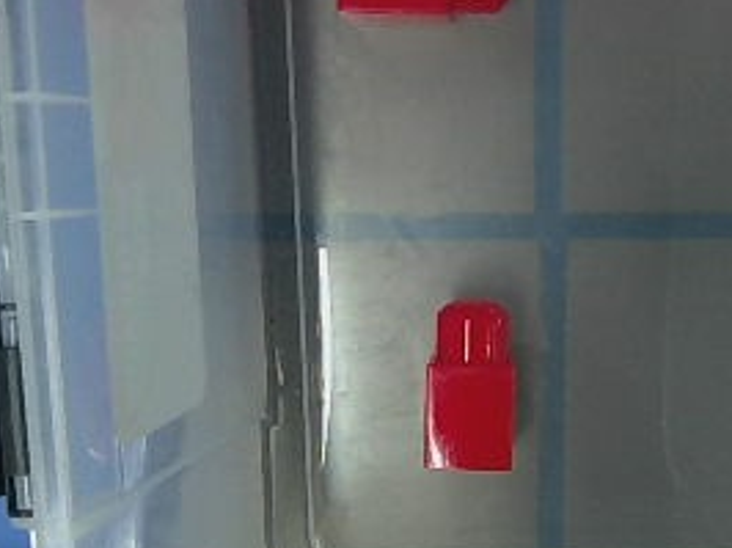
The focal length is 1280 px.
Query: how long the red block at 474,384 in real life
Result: About 0.060 meters
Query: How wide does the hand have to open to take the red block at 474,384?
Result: About 0.030 meters
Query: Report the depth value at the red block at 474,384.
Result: About 0.440 meters
